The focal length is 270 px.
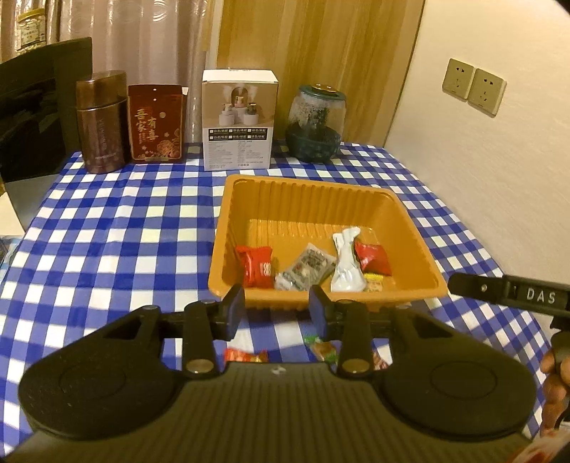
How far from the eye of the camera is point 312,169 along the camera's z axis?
553mm

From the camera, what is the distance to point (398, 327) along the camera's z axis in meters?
0.078

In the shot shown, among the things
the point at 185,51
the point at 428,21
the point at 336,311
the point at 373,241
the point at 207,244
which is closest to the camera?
the point at 336,311

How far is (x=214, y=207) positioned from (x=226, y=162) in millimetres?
123

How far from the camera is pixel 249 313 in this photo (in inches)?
11.31

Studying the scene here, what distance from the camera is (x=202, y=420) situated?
4.1 centimetres

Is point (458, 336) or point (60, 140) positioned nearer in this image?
point (458, 336)

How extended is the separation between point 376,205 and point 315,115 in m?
0.223

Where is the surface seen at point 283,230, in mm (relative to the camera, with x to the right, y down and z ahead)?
(9, 8, 400)

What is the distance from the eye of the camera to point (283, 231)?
39.8 cm

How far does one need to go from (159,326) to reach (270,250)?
0.791ft

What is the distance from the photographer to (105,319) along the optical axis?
0.781 feet

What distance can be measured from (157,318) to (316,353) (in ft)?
0.688

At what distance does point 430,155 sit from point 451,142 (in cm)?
7.6

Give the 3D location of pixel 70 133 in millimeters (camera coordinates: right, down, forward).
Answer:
(-563, -248, 528)

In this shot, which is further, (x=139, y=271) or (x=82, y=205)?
(x=82, y=205)

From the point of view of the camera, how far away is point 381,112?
65.9 centimetres

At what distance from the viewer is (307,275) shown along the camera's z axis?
310 mm

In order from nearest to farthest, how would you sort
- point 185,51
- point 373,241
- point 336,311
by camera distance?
1. point 336,311
2. point 373,241
3. point 185,51

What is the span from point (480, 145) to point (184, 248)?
0.597 meters

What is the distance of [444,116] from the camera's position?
50.8 cm

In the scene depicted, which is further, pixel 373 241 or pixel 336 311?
pixel 373 241

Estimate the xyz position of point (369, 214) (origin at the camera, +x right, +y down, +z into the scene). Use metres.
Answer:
(0.150, -0.017, 0.419)
